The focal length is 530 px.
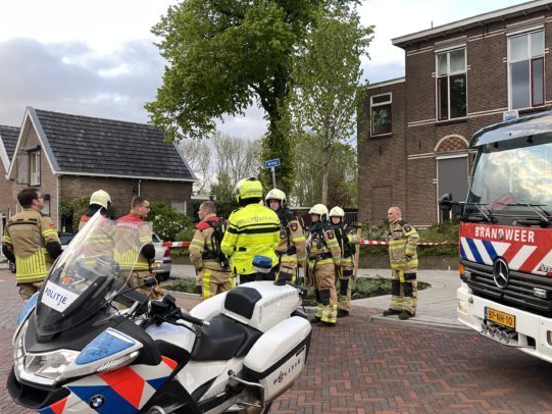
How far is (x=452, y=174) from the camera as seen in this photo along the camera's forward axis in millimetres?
19151

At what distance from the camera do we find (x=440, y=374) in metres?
5.53

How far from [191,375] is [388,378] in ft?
9.82

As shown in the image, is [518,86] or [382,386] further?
[518,86]

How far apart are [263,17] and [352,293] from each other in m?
13.5

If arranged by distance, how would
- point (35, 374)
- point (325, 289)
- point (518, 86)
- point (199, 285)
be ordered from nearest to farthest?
point (35, 374) → point (325, 289) → point (199, 285) → point (518, 86)

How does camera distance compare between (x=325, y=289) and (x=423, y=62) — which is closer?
(x=325, y=289)

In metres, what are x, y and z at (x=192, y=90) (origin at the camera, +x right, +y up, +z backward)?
(-3.50, 4.90, -22.59)

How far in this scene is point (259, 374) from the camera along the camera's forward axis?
3309 mm

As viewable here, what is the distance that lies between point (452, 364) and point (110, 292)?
14.5 ft

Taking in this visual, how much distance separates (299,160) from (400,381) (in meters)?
15.4

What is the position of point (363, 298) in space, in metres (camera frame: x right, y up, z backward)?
(1.81, -1.88, -10.79)

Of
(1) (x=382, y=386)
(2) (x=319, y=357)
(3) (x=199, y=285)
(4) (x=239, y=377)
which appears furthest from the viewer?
(3) (x=199, y=285)

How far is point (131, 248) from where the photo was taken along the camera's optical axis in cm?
309

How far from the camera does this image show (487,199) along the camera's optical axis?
5547 mm

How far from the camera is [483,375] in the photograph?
5445 mm

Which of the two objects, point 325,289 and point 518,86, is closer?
point 325,289

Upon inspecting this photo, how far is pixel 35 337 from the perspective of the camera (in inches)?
106

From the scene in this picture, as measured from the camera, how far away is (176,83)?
22538 millimetres

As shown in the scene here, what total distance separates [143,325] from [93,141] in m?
28.6

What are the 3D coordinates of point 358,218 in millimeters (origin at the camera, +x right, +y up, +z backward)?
(3469, -495, -22028)

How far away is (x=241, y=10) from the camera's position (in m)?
22.3

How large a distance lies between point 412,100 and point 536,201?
16.4 m
